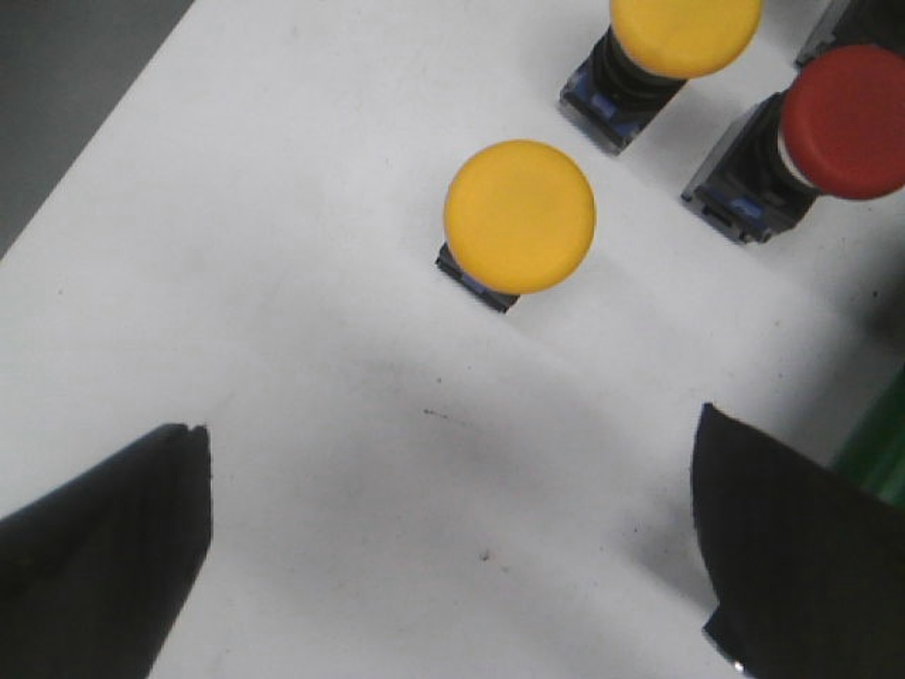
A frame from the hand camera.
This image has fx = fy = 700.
Input: need width of the yellow button at (519, 201)
A: 1 cm
B: 2 cm
C: 4 cm
D: 8 cm
Output: C
Input: distance the yellow button at (519, 201) and the red button at (843, 109)
A: 32 cm
B: 63 cm
C: 16 cm
D: 8 cm
Output: D
